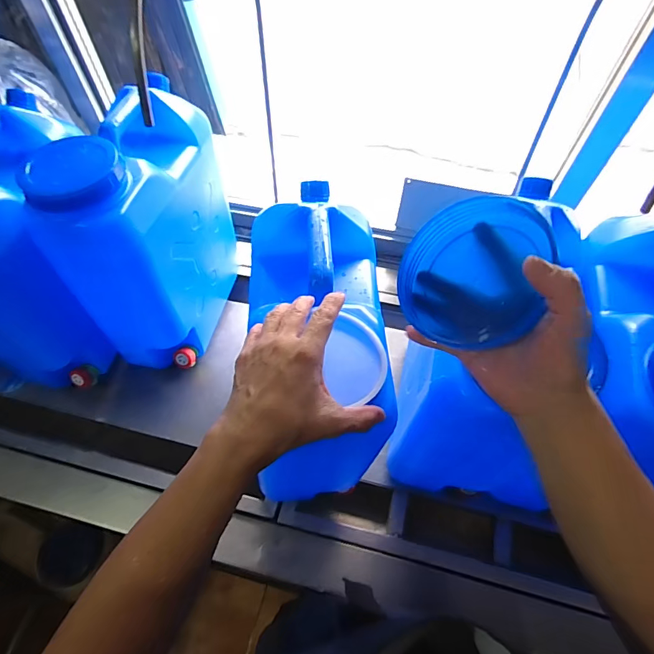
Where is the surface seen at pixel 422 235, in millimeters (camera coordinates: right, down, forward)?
(84, -81, 369)

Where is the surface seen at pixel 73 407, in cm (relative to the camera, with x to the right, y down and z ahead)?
(-51.0, 16.0, 81.3)

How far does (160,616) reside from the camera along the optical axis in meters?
0.283

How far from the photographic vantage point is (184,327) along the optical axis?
2.387ft

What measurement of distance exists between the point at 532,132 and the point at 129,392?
6.633 feet

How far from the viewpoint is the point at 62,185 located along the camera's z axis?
1.633ft

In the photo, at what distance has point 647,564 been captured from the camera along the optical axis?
0.260 meters

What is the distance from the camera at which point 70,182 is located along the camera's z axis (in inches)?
19.71

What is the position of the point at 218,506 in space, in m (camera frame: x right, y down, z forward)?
(-0.077, 0.126, 0.286)

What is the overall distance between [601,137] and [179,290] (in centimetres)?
72.0

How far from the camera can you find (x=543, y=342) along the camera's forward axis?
286 mm

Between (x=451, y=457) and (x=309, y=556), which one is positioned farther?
(x=309, y=556)

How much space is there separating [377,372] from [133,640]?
0.871ft

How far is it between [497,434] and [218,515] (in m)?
0.274

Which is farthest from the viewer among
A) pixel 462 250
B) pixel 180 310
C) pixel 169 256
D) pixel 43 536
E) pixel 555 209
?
pixel 43 536

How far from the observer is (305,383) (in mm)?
307

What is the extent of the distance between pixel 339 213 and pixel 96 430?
29.22 inches

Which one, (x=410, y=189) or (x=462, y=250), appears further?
(x=410, y=189)

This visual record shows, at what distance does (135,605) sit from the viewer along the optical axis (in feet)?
0.892

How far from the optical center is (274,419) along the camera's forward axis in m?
0.297

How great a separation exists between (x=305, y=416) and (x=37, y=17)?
939mm

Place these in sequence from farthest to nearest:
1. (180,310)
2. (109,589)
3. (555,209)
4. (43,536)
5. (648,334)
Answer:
1. (43,536)
2. (180,310)
3. (555,209)
4. (648,334)
5. (109,589)

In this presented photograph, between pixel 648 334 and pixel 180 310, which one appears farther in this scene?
pixel 180 310
